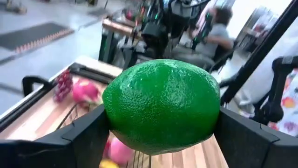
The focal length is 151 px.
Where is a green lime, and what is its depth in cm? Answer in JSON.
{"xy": [161, 106], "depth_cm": 7.9}
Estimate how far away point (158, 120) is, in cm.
7.9
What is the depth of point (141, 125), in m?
0.08
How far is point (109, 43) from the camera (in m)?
1.90
